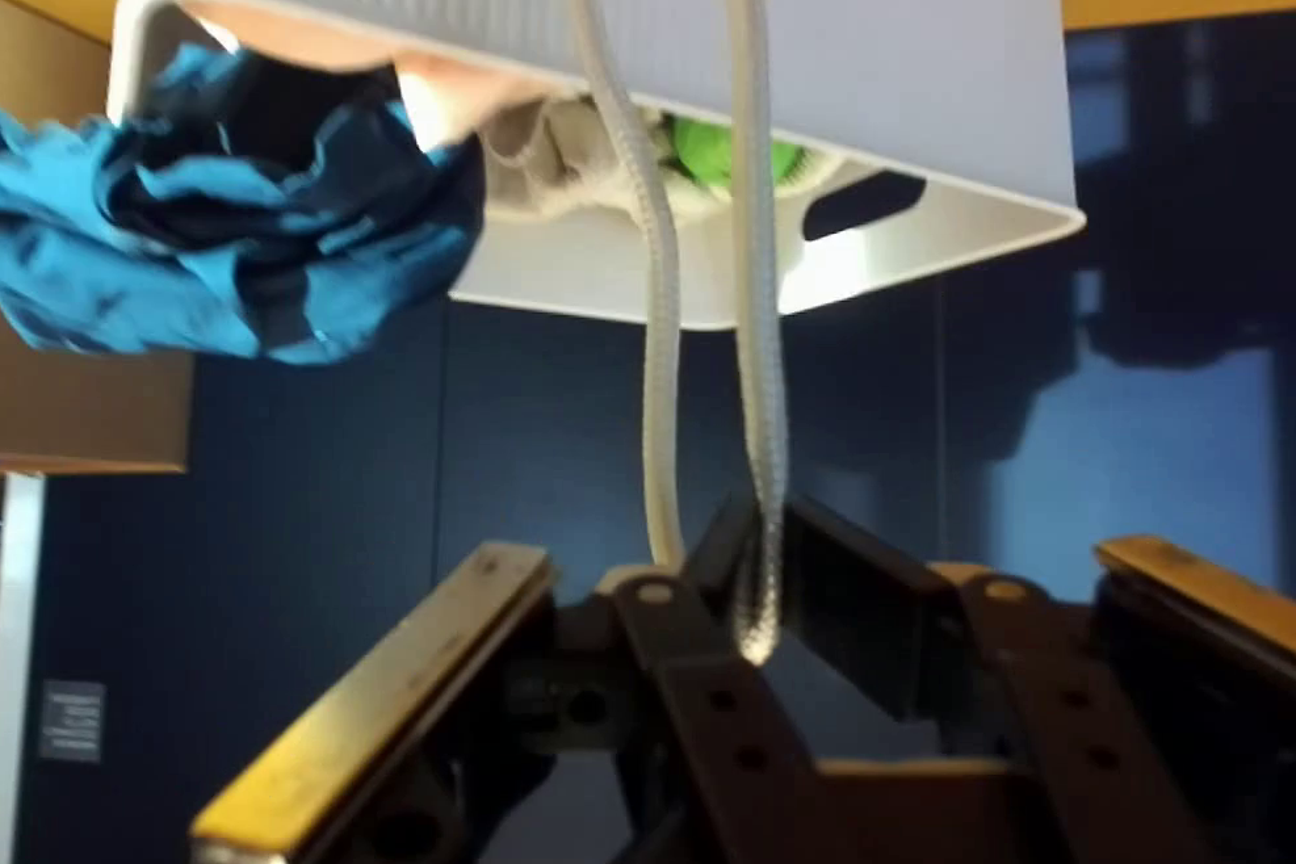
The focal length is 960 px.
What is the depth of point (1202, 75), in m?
0.948
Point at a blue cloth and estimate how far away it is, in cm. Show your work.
Location: (152, 240)
Endpoints: (188, 349), (204, 50)
Apparent size = sqrt((204 - 188)^2 + (349 - 50)^2) = 299 px
True size: about 11.0 cm
Distance = focal length * true size / apparent size = 960 * 11.0 / 299 = 35.3 cm
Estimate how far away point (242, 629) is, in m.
1.246
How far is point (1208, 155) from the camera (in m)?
0.942
